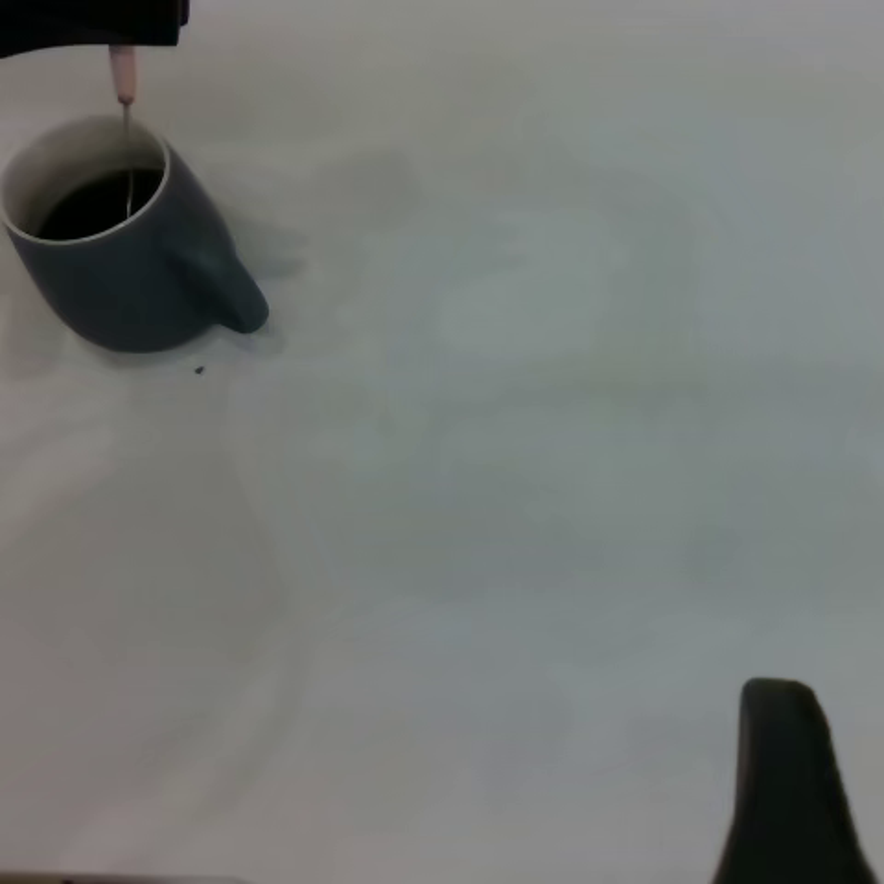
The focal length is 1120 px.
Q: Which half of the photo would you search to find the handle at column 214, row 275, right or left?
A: Left
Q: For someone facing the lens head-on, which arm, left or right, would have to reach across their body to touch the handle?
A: Left
